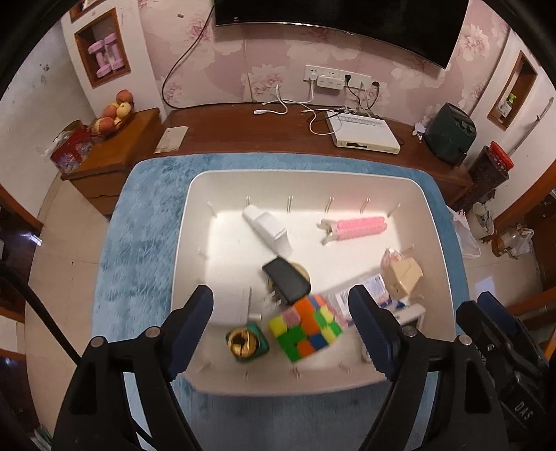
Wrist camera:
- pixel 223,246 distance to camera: 29 cm
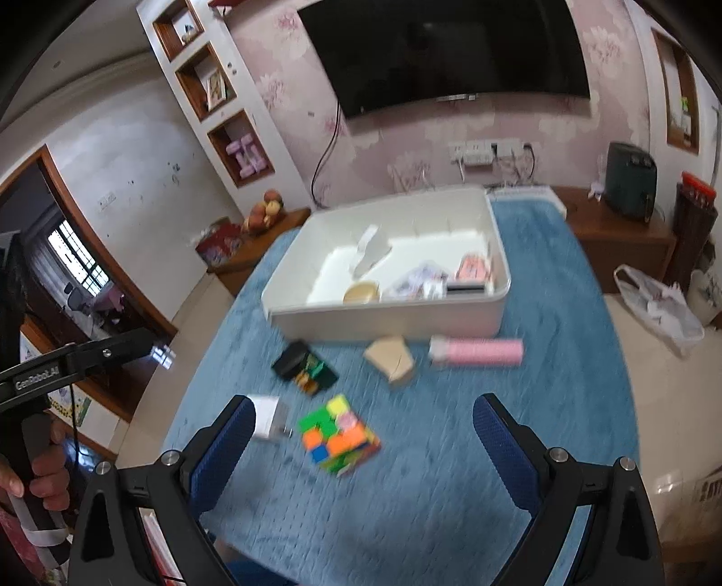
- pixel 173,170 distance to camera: 178 cm
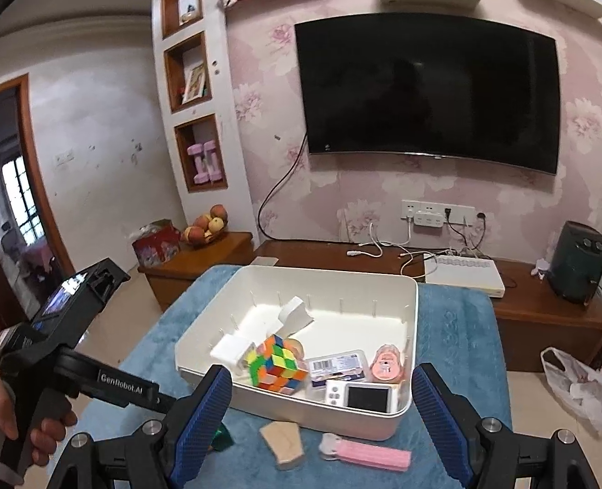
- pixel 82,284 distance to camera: 16 cm
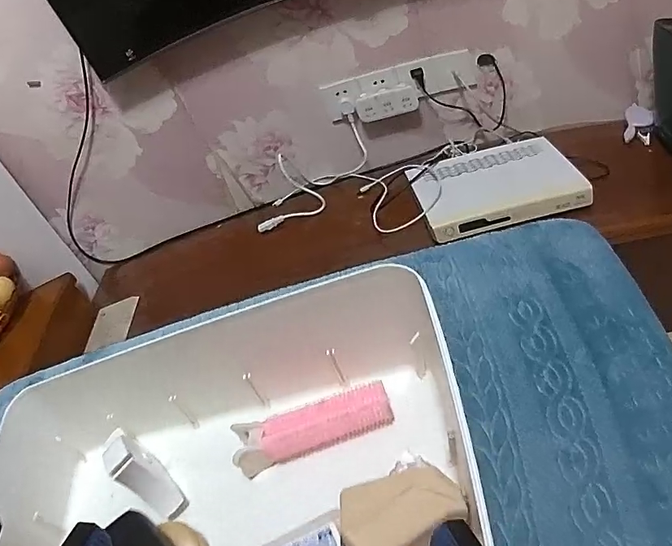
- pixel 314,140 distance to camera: 112 cm
